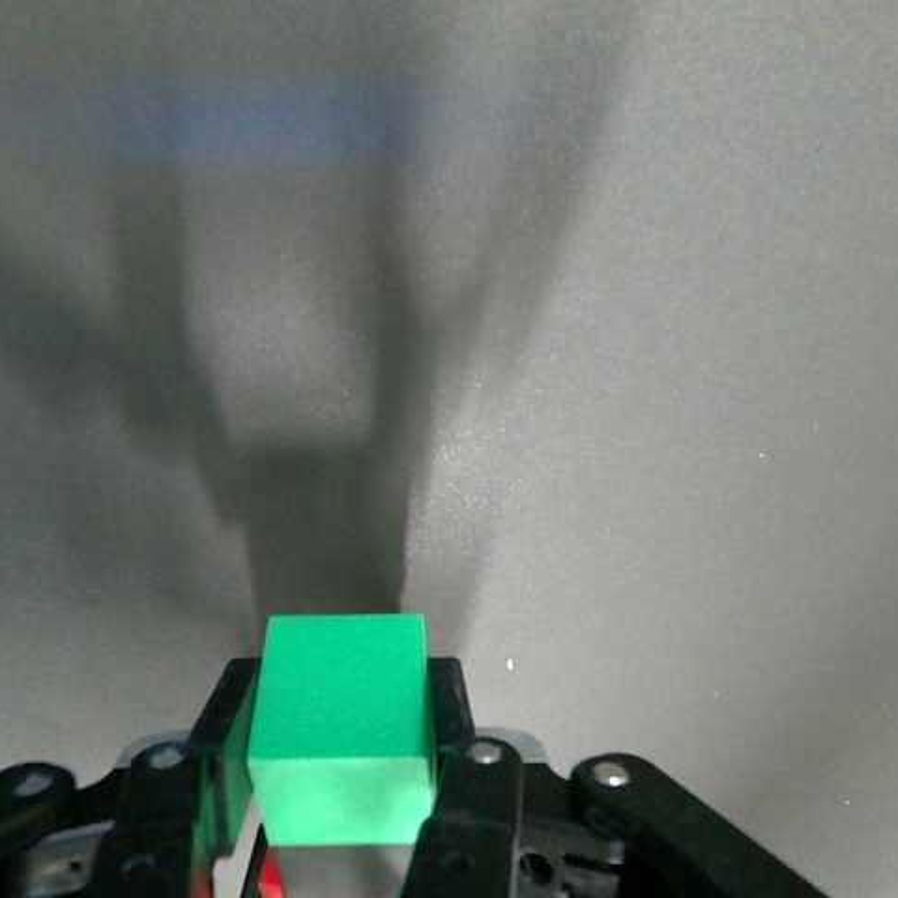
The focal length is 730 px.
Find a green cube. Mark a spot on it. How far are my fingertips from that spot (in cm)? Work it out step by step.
Where the fingertips would meet: pixel (345, 731), depth ≈ 16.4 cm
Green cube: pixel (343, 723), depth ≈ 13.5 cm
Ahead = object depth - fingertip depth = 13.5 - 16.4 = -2.9 cm
Right of the fingertips ≈ 0.1 cm
Down from the fingertips ≈ -1.3 cm
Total distance = √(ahead² + right² + down²) = √((-2.9)² + 0.1² + (-1.3)²) = 3.2 cm
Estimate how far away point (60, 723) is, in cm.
23.2
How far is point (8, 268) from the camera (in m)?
0.15
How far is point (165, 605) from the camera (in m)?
0.20
